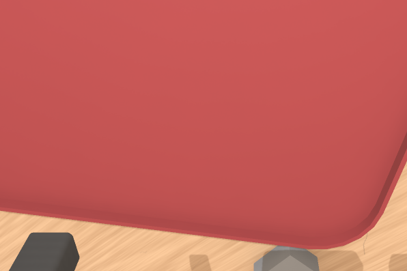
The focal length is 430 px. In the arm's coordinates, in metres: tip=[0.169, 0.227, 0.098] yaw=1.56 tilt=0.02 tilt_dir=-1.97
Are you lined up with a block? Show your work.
Block: at (285, 270)
Where the gripper would land: (271, 69)
Gap right in the picture ≈ 0.012 m
Gap up in the picture ≈ -0.122 m
Picture right, in the arm's axes = (cos(yaw), sin(yaw)) = (cos(1.56), sin(1.56)) = (0.011, 1.000)
Picture up, in the arm's axes = (-sin(yaw), cos(yaw)) = (-1.000, 0.011)
Move = gap right × picture right + gap up × picture up = 0.012 × (0.011, 1.000) + (-0.122) × (-1.000, 0.011) = (0.122, 0.011) m
New position = tip + move = (0.169, 0.227) + (0.122, 0.011) = (0.291, 0.238) m
Length of the move = √(0.122² + 0.011²) = 0.122 m
Lined up (within 0.02 m)? 0.122 ≥ 0.02, so no
